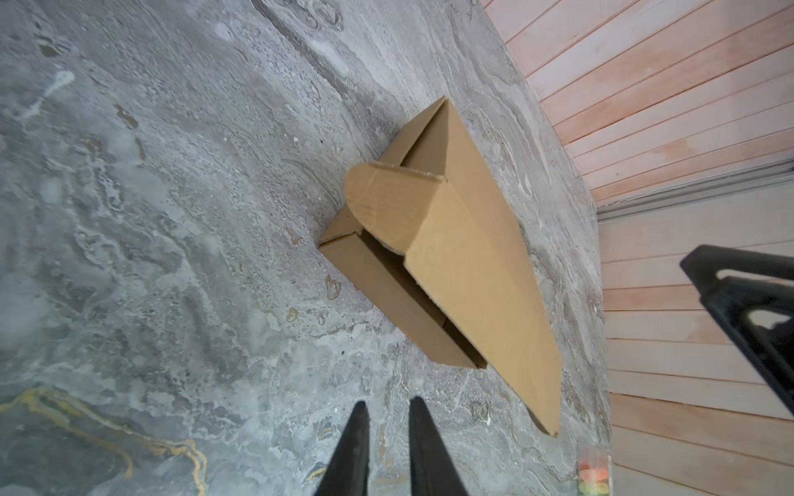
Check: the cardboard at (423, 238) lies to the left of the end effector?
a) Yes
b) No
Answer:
b
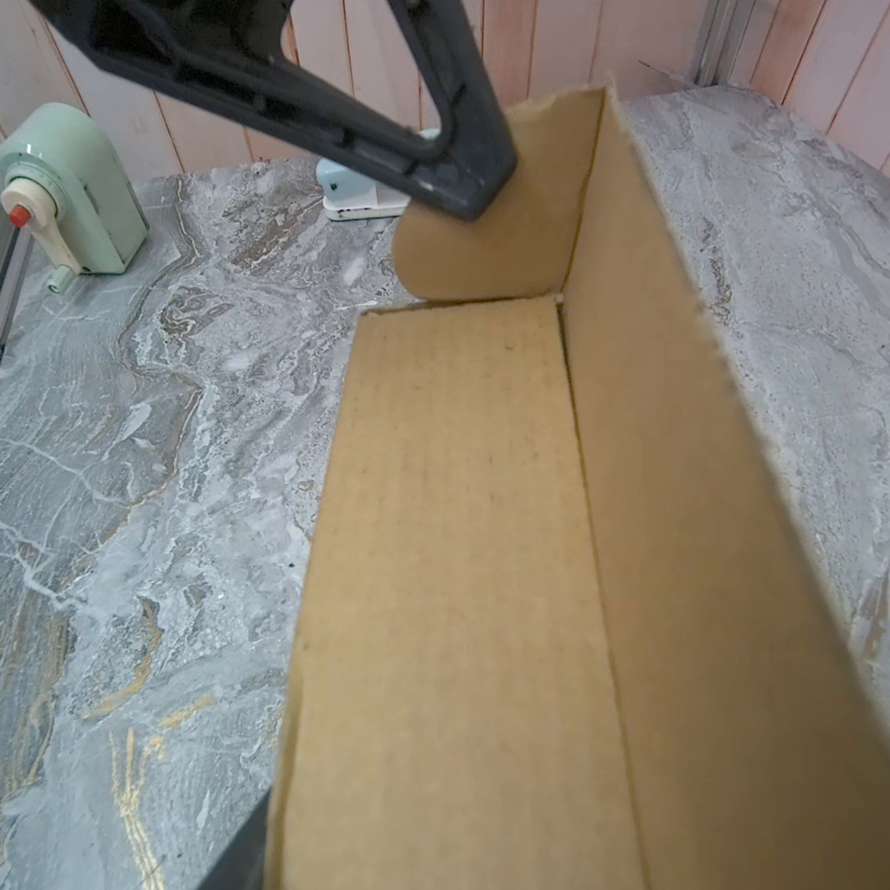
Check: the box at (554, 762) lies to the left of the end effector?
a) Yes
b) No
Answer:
b
